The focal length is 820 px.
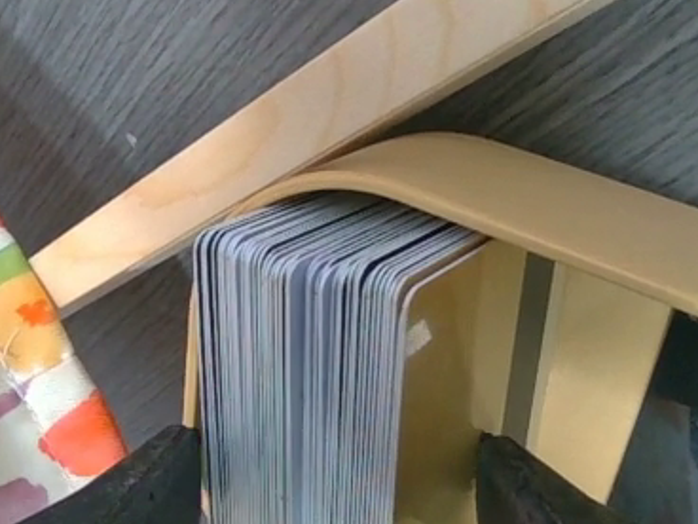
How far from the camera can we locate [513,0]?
10.8 centimetres

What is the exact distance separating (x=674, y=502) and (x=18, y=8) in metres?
0.197

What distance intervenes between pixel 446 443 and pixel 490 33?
0.065 metres

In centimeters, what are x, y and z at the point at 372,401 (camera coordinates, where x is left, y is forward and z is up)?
(-0.4, 12.0, -2.1)

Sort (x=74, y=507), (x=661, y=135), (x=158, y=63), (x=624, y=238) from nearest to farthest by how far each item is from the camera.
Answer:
(x=74, y=507) < (x=624, y=238) < (x=661, y=135) < (x=158, y=63)

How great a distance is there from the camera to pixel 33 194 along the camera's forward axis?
23.9cm

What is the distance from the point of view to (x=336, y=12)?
0.559 feet

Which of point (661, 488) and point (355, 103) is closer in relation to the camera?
point (355, 103)

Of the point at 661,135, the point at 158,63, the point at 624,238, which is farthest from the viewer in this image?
the point at 158,63

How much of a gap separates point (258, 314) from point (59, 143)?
12.5 centimetres

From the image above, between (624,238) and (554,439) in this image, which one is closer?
(624,238)

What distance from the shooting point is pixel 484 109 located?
0.161 meters

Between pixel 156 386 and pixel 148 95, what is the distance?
8.5cm

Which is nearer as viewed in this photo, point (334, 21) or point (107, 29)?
point (334, 21)

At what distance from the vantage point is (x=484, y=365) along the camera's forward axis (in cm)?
14.0

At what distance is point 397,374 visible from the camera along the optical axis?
117 mm

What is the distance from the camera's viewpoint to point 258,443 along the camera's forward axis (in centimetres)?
13.5

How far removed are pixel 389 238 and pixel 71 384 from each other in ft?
0.288

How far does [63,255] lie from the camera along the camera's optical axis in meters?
0.170

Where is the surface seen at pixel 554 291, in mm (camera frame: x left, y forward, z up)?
(-40, 158, -6)

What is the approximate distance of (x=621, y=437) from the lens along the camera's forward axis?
163mm

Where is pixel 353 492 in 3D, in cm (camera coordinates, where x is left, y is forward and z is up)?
(-0.1, 12.8, -3.7)

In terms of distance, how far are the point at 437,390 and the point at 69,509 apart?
0.189 feet
